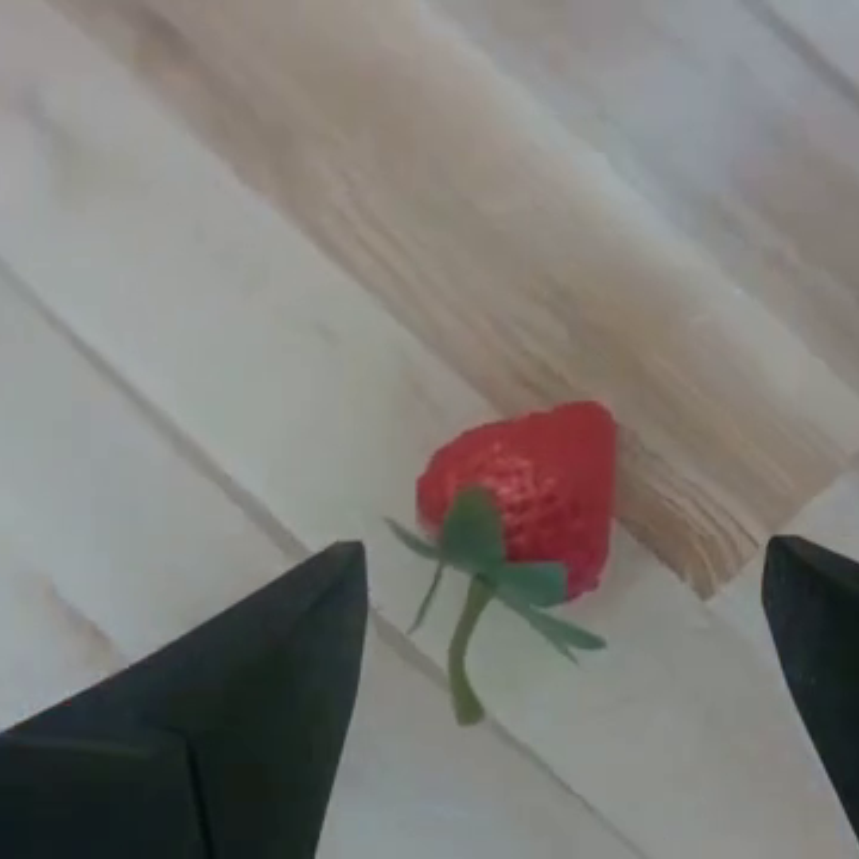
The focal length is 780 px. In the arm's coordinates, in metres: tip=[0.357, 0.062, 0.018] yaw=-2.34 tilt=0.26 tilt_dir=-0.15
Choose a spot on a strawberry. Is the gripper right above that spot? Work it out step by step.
Strawberry: pixel (521, 499)
Going straight down, the gripper lands at: (572, 552)
Gap right in the picture: about -0.008 m
Gap up in the picture: about 0.009 m
Picture right, in the arm's axes = (cos(yaw), sin(yaw)) = (cos(-2.34), sin(-2.34)) = (-0.696, -0.718)
Picture up, in the arm's axes = (-sin(yaw), cos(yaw)) = (0.718, -0.696)
Move = gap right * picture right + gap up * picture up = -0.008 * (-0.696, -0.718) + 0.009 * (0.718, -0.696) = (0.012, -0.001) m
Target = tip + move = (0.357, 0.062) + (0.012, -0.001) = (0.369, 0.061) m
Length of the move = sqrt(0.012^2 + (-0.001)^2) = 0.012 m
Lined up (within 0.02 m)? 0.012 < 0.02, so yes
